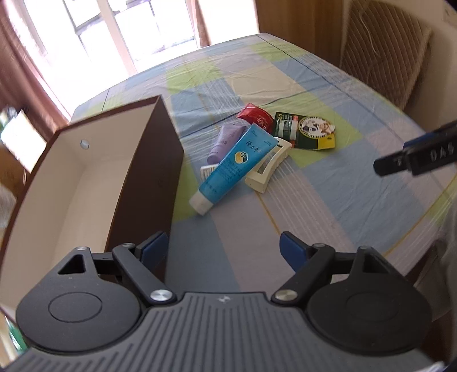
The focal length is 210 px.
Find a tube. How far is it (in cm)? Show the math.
Pixel: (256, 144)
Opposite edges: (192, 206), (266, 132)
Size in the image = sqrt((266 - 192)^2 + (206 - 132)^2) = 105 px
Actual size: about 14.0 cm
Distance = focal length * actual size / size in the image = 210 * 14.0 / 105 = 28.0 cm
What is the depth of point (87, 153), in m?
0.372
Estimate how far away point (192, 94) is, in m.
0.482
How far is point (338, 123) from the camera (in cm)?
34.3
